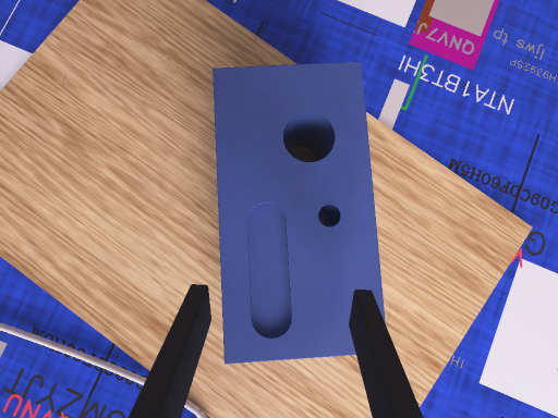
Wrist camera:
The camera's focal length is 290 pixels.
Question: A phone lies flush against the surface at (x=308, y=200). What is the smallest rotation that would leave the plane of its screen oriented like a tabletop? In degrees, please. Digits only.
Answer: 0

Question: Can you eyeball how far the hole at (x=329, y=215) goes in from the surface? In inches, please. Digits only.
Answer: 1

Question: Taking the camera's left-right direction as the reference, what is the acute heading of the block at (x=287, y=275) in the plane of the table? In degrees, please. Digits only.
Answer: 87

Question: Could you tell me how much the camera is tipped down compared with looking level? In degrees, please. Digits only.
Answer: 84

